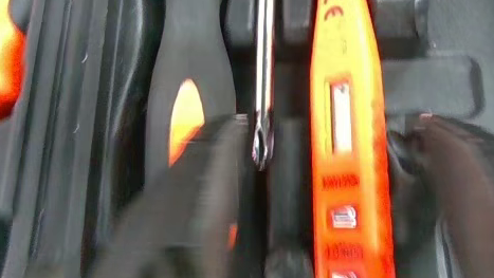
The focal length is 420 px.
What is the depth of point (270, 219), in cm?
10.6
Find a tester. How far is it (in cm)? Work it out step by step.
Location: (347, 118)
Endpoints: (311, 95), (383, 93)
Span in the image = √((383 − 311)² + (95 − 93)²) = 72 px
Real span ≈ 1.8 cm
Depth = focal length × real span / span in the image = 420 × 1.8 / 72 = 10.5 cm
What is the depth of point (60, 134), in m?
0.101
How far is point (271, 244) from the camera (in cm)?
10.4
